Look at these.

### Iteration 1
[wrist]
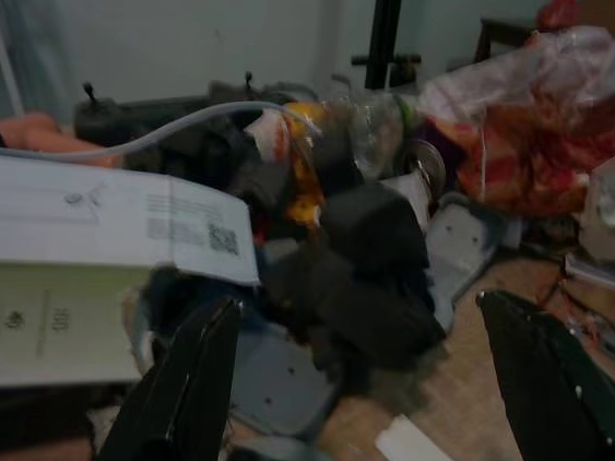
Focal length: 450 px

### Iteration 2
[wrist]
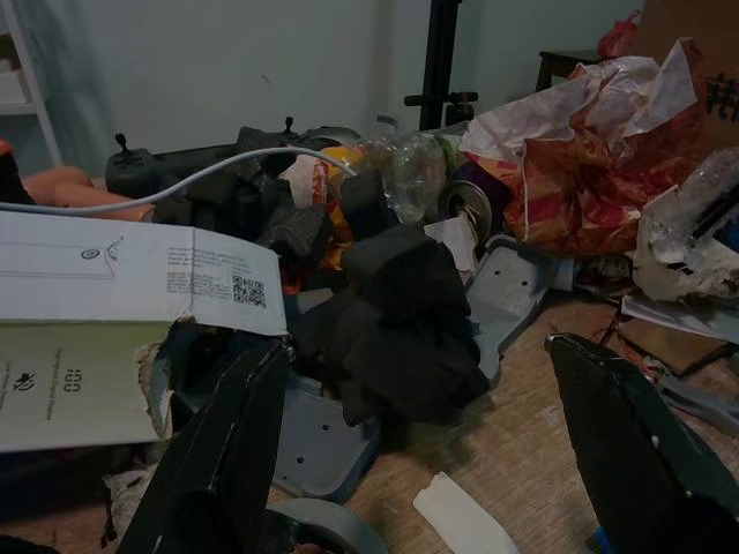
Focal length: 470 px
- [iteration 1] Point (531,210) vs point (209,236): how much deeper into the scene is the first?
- Around 61 millimetres, I think.
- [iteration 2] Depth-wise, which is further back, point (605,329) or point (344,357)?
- That would be point (605,329).
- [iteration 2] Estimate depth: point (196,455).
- 69 millimetres or so.
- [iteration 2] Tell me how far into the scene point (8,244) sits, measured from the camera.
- 172 millimetres from the camera.
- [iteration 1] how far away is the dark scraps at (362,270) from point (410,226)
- Straight line: 31 millimetres.
